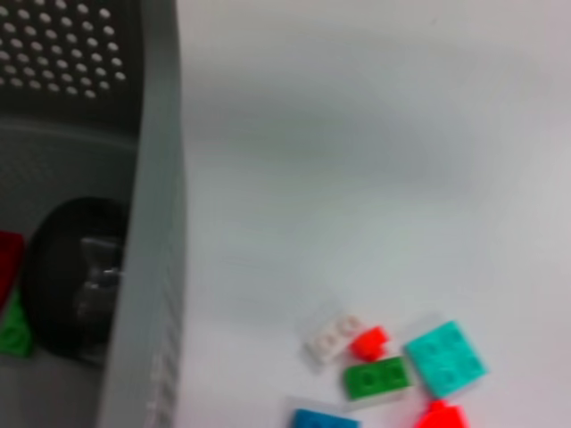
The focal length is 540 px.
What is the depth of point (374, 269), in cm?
30.2
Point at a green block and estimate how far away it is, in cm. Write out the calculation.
Position in the image: (384, 376)
Edges: (345, 385), (405, 372)
Size in the image = sqrt((405 - 345)^2 + (385 - 372)^2) = 61 px
True size: about 3.0 cm
Distance = focal length * true size / size in the image = 540 * 3.0 / 61 = 26.6 cm
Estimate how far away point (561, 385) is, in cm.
28.4
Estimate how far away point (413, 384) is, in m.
0.28
